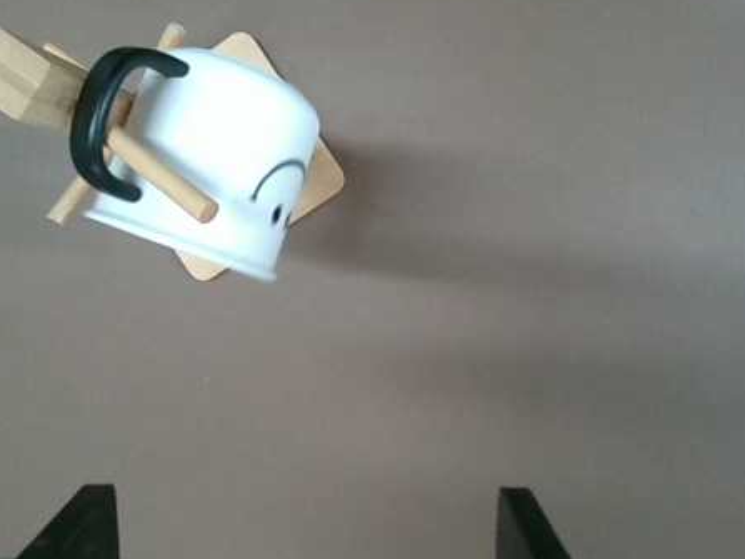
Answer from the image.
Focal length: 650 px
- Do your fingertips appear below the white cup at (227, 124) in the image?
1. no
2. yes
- 2. yes
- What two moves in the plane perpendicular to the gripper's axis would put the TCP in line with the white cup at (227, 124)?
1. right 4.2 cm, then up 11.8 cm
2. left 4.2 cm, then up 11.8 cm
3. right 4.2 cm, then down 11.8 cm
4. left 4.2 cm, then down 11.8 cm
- 2. left 4.2 cm, then up 11.8 cm
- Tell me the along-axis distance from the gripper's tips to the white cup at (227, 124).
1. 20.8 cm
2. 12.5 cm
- 2. 12.5 cm
